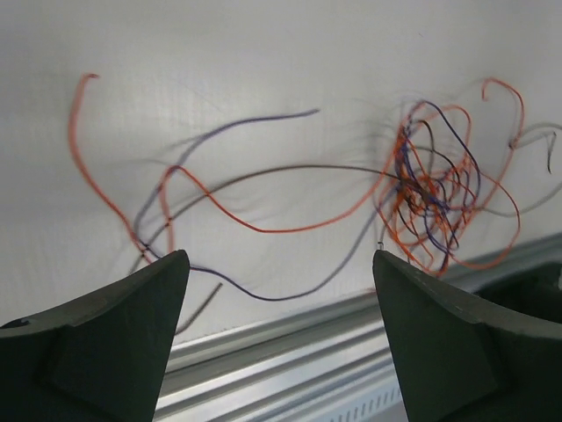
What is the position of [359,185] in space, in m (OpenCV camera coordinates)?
(0.074, -0.028, 0.285)

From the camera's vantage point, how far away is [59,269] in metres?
0.198

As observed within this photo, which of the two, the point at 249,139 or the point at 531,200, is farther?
the point at 531,200

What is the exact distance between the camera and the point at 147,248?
0.218 m

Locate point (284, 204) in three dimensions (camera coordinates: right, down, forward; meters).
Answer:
(0.009, -0.011, 0.256)

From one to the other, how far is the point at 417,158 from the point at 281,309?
18.3 cm

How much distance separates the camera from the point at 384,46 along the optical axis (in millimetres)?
258

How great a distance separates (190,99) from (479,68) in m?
0.279

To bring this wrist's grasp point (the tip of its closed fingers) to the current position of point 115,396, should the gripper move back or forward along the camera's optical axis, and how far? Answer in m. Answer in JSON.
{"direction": "back", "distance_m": 0.061}

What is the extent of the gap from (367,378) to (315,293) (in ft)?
0.474

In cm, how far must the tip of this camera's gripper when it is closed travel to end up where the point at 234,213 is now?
9.5

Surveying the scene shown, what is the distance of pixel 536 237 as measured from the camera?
472mm

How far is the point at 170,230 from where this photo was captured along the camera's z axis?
0.728 ft

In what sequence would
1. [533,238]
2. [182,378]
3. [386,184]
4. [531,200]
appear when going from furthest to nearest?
1. [533,238]
2. [531,200]
3. [386,184]
4. [182,378]

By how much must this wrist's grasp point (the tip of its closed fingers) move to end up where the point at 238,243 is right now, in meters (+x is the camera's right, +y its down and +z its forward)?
(-0.022, 0.001, 0.098)

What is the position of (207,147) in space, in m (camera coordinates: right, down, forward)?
(-0.040, -0.045, 0.217)

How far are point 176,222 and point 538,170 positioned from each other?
1.478 feet

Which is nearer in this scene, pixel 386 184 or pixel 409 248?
pixel 386 184

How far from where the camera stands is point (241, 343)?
0.277 m

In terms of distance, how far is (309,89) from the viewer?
0.239 metres

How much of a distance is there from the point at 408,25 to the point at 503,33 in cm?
12.9

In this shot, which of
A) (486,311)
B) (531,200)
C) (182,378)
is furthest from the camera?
(531,200)

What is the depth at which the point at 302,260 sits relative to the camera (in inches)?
11.00

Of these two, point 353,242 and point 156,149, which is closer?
point 156,149

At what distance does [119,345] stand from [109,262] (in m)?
0.134

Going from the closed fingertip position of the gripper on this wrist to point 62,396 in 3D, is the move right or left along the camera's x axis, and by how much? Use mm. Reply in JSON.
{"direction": "left", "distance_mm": 39}

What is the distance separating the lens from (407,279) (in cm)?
10.7
